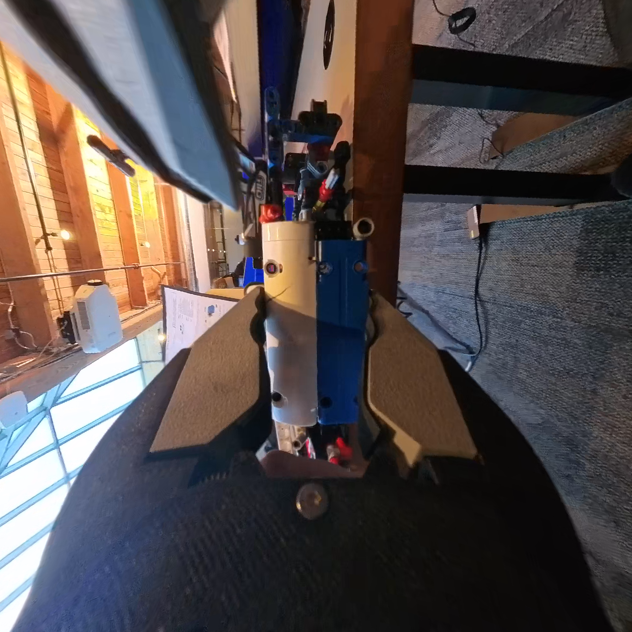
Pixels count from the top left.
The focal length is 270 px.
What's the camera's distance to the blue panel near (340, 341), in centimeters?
Close to 12.5 centimeters.
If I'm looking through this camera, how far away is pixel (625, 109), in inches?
Looks like 21.0 inches.
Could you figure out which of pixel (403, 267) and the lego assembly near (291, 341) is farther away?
The more distant is pixel (403, 267).
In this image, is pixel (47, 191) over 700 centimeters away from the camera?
no
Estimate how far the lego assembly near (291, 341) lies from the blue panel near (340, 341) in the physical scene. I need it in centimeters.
My estimate is 2.3 centimeters.
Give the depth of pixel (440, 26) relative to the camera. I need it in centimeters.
Its depth is about 104.2 centimeters.
